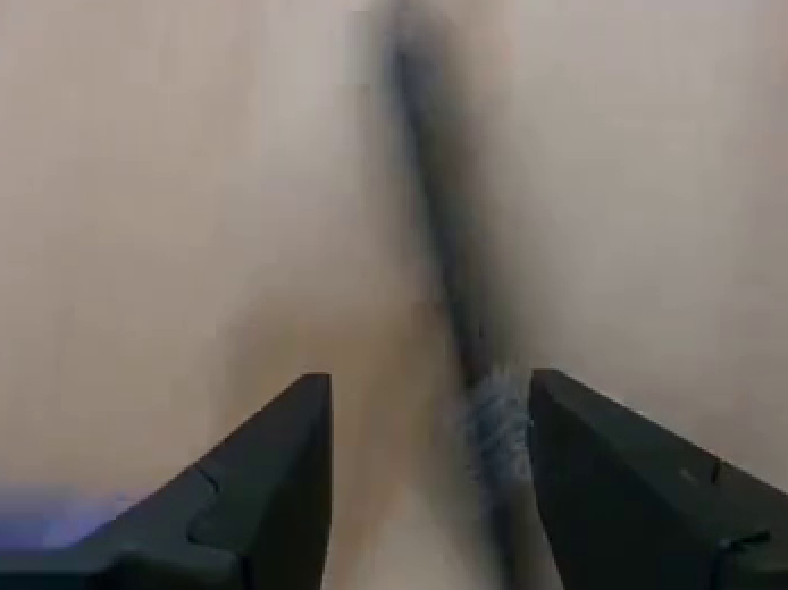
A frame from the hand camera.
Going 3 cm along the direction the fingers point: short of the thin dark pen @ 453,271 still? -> No
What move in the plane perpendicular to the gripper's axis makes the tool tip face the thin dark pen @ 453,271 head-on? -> 0.2 cm to the right and 1.6 cm up, roughly.
